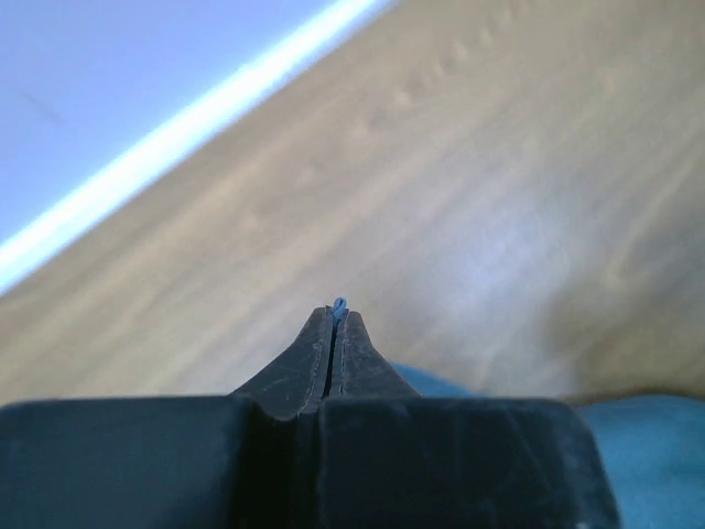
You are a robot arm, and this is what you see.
How far do you reckon the surface at x=663, y=312 is from the surface at x=597, y=53?
[a] 326 millimetres [b] 169 millimetres
[b] 169 millimetres
What depth would a depth sensor at the camera report for the surface at x=585, y=325?
[a] 81 millimetres [b] 47 millimetres [c] 142 millimetres [d] 248 millimetres
[d] 248 millimetres
need distance the surface at x=532, y=303 to the surface at x=147, y=333
[a] 58 millimetres [b] 116 millimetres [c] 459 millimetres [d] 231 millimetres
[d] 231 millimetres
Give me the depth of the surface at x=147, y=333.
[a] 594 millimetres [b] 393 millimetres [c] 260 millimetres [d] 898 millimetres
[c] 260 millimetres
Could you estimate how far the surface at x=663, y=312 is from the camera?
[a] 114 millimetres [b] 534 millimetres [c] 247 millimetres
[c] 247 millimetres
How far is the surface at x=495, y=336 from me, looking through this camera?
[a] 250 millimetres [b] 475 millimetres [c] 906 millimetres
[a] 250 millimetres
So how far away from us is the surface at x=578, y=316 in this picture?
[a] 249 millimetres [b] 120 millimetres
[a] 249 millimetres
